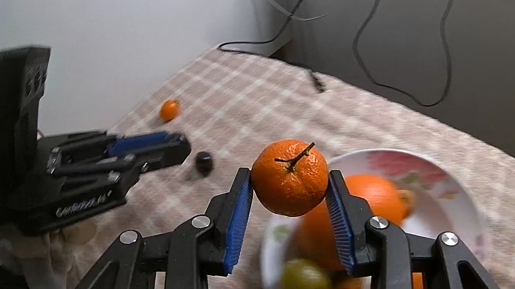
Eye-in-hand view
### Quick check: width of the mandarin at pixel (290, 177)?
35 millimeters wide.

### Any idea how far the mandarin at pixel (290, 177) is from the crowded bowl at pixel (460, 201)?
Close to 163 millimeters.

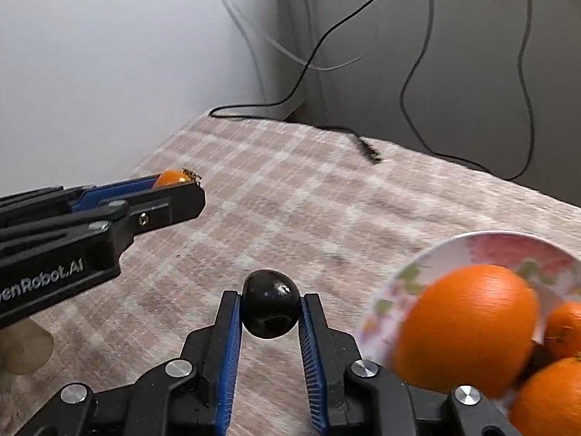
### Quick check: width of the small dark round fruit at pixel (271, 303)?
20 millimeters wide.

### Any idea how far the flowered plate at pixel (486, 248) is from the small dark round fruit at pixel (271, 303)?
Close to 146 millimeters.

